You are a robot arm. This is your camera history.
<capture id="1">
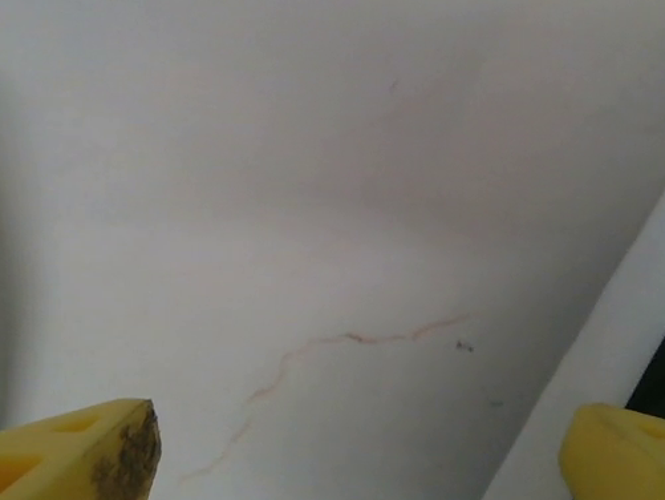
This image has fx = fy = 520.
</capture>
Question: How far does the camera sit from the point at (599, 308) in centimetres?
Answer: Its depth is about 19.6 centimetres.

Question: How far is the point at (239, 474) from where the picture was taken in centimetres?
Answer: That's 19.2 centimetres.

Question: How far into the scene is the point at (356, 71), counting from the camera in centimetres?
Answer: The camera is 21.9 centimetres from the point at (356, 71).

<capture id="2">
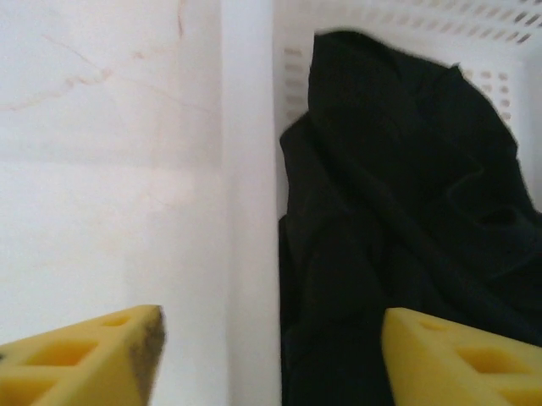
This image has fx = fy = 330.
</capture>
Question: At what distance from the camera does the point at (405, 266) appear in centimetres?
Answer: Somewhere near 11.0 centimetres.

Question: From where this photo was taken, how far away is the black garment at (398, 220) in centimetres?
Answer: It's roughly 11.6 centimetres from the lens.

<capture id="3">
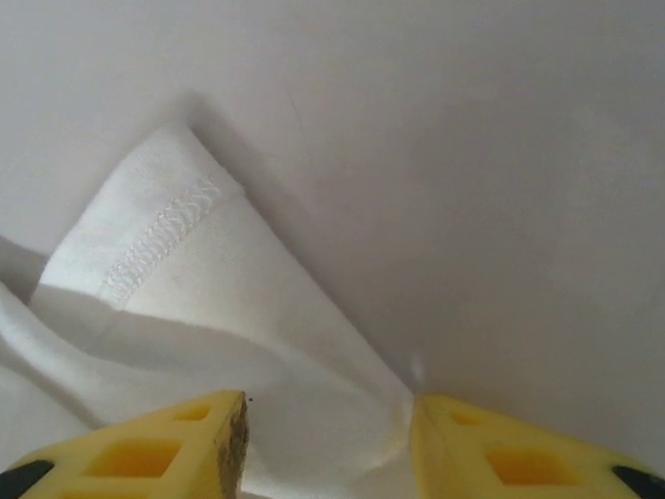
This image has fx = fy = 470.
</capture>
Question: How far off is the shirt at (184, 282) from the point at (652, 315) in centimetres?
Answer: ~9.0 centimetres

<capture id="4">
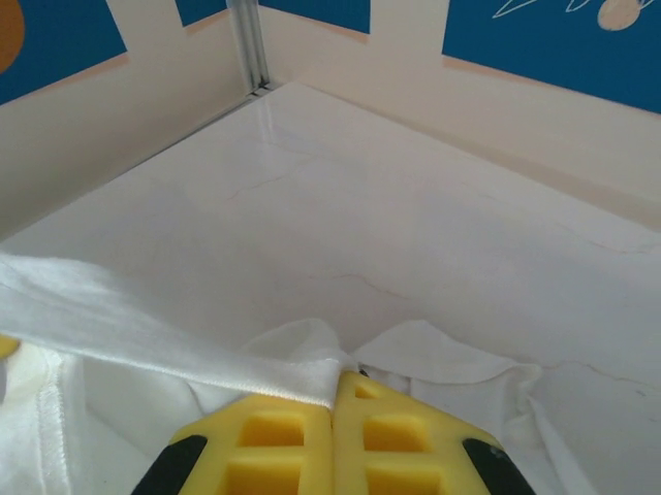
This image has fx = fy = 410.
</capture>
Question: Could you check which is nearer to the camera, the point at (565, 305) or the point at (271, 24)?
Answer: The point at (565, 305), by the look of it.

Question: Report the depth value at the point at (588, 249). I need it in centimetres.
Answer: Somewhere near 48.0 centimetres.

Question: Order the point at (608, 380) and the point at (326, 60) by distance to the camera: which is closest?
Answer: The point at (608, 380) is in front.

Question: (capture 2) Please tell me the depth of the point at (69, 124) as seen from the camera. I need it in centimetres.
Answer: Looks like 16.7 centimetres.

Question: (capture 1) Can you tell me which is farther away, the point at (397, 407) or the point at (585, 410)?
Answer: The point at (397, 407) is the more distant one.

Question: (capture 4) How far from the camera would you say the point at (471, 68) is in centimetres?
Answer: It's 54.3 centimetres away.

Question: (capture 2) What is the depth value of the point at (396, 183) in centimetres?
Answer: It's roughly 12.6 centimetres from the lens.

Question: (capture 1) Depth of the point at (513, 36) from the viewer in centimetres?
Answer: Somewhere near 22.0 centimetres.

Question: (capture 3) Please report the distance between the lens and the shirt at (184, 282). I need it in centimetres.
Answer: Somewhere near 10.1 centimetres.

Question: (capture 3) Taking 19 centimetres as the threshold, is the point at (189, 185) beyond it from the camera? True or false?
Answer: false

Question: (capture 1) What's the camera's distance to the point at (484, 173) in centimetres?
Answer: Estimated at 21.0 centimetres.

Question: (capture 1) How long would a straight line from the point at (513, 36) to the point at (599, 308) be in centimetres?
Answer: My estimate is 12.1 centimetres.

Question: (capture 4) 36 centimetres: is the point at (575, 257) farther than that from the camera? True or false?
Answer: true

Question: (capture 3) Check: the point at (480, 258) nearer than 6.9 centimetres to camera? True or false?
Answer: false

